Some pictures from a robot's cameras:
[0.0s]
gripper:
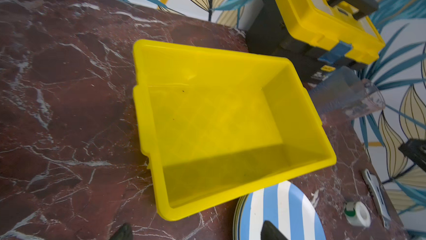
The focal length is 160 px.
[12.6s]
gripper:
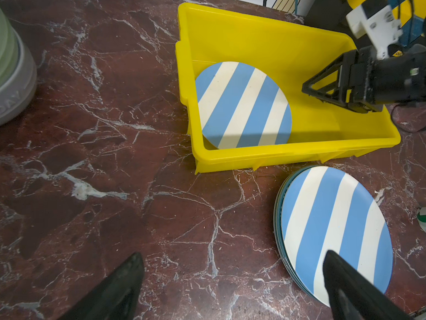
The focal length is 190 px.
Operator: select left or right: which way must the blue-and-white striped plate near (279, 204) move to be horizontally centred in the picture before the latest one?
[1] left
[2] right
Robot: [1]
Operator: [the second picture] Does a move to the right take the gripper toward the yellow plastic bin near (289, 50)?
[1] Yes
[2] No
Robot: [1]
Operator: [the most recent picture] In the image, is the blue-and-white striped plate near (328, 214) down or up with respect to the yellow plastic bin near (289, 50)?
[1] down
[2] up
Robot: [1]
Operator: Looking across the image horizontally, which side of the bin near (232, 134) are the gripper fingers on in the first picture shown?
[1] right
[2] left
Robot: [2]
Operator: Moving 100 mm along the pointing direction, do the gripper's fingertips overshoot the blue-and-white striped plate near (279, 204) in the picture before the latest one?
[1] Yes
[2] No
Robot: [2]
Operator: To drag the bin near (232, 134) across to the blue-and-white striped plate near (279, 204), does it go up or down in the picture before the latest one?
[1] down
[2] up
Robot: [1]
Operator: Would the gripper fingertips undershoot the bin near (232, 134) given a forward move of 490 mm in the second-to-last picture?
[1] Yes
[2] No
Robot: [2]
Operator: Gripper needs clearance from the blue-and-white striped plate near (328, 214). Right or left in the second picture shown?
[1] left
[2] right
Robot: [1]
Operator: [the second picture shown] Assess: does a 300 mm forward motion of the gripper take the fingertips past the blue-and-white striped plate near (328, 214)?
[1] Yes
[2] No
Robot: [1]
